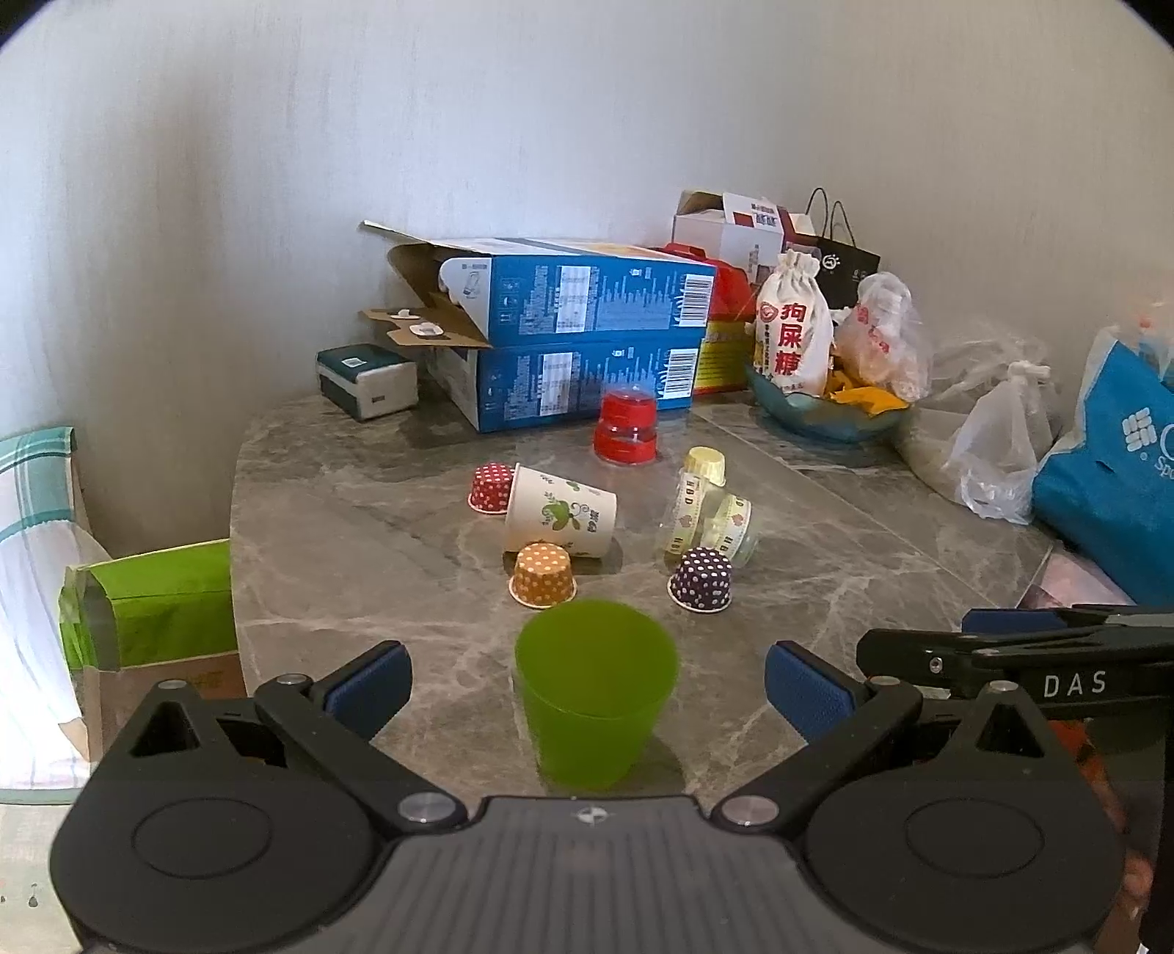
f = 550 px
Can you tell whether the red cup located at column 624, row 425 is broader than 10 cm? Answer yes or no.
no
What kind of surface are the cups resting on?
A grey marble-patterned tabletop
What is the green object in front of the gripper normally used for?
Drinking
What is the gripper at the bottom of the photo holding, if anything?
Nothing
